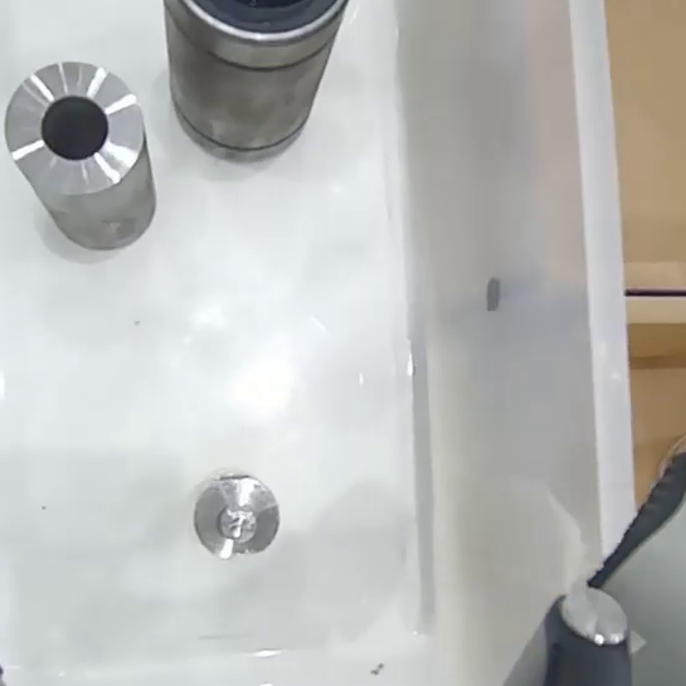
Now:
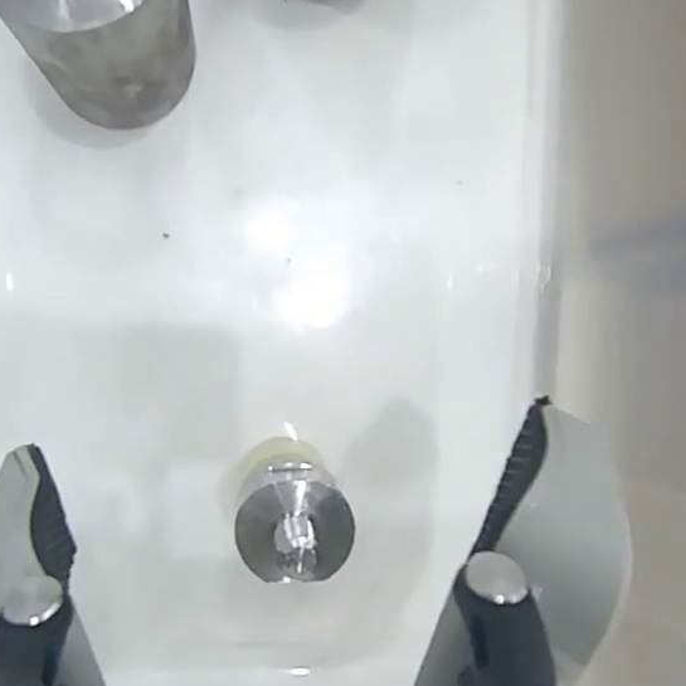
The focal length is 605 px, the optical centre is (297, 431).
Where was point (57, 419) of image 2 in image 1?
[55, 460]
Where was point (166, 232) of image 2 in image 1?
[137, 320]
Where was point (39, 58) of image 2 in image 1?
[52, 207]
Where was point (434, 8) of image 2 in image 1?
[320, 165]
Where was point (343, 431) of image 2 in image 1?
[273, 460]
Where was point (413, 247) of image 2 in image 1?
[316, 325]
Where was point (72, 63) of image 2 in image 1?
[74, 210]
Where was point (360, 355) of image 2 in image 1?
[283, 403]
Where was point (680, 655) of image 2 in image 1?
[514, 589]
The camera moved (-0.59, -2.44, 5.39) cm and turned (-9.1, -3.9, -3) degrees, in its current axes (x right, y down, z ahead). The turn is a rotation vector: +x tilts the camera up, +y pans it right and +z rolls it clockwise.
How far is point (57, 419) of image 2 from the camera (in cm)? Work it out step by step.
In image 1: (55, 460)
Lens distortion: small
Without the rotation = (55, 460) rotated by (9.1, 3.9, 3) degrees = (102, 353)
Shift in y = 353 - 419 = -66 px
Pixels from centre = 353 - 431 = -78 px
Depth = (focal length * move down - pixels from centre * move ahead) / shift = (605 * (-2.44) - (-78) * 5.39) / (-66) = (-1476.2 - (-420.42)) / (-66) = -1055.78 / (-66) = 16.0 cm
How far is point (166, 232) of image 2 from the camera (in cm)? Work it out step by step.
In image 1: (137, 320)
Lens distortion: small
Without the rotation = (137, 320) rotated by (9.1, 3.9, 3) degrees = (183, 212)
Shift in y = 212 - 232 = -20 px
Pixels from centre = 212 - 431 = -219 px
Depth = (focal length * move down - pixels from centre * move ahead) / shift = (605 * (-2.44) - (-219) * 5.39) / (-20) = (-1476.2 - (-1180.41)) / (-20) = -295.79 / (-20) = 14.8 cm
